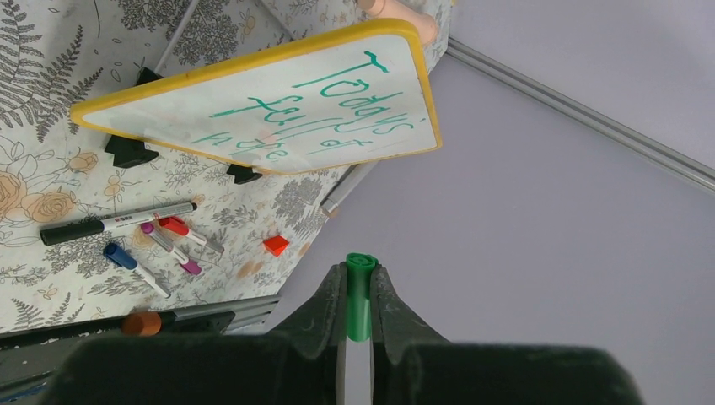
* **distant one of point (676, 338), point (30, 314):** point (676, 338)
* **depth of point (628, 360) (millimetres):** 724
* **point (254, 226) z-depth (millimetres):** 547
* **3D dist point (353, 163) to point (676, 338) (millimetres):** 758
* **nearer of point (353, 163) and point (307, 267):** point (353, 163)
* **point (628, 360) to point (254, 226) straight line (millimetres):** 777
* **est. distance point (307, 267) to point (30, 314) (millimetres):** 590
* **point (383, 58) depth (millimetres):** 190
